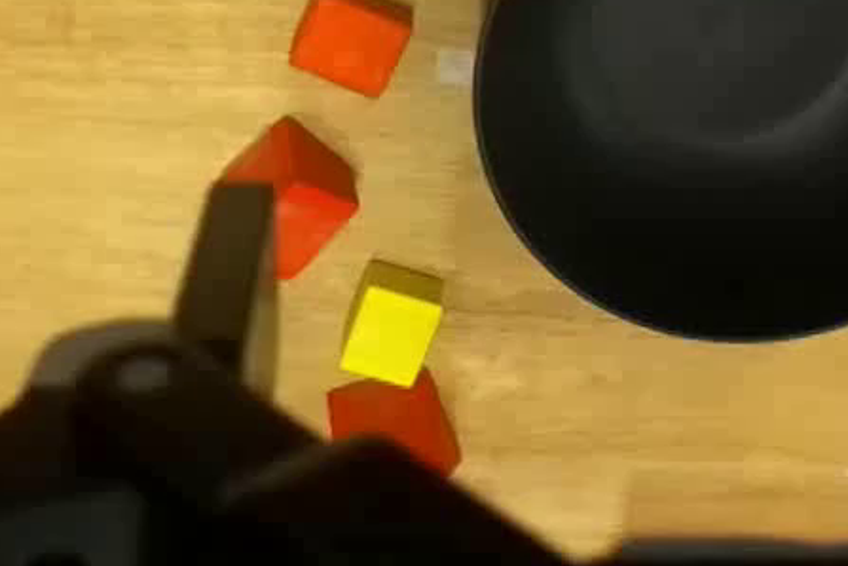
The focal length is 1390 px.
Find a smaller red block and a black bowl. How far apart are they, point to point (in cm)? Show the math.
Smaller red block: at (355, 23), depth ≈ 44.8 cm
Black bowl: at (776, 23), depth ≈ 45.9 cm
Difference in the image plane ≈ 13.8 cm
Depth difference = 45.9 - 44.8 = 1.1 cm
Distance = sqrt(difference in the image plane^2 + depth difference^2) = sqrt(13.8^2 + 1.1^2) = 13.8 cm
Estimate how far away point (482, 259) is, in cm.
50.4
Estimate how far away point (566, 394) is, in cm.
52.7
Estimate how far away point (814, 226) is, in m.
0.46
